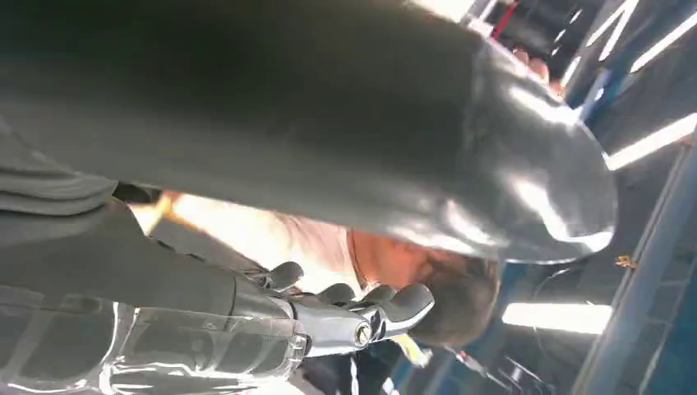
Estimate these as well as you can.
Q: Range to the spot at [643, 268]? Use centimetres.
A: 229 cm
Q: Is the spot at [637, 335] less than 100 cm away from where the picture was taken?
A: Nope
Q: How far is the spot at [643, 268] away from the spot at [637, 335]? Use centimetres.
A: 42 cm
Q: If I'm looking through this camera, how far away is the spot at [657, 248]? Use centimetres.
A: 231 cm
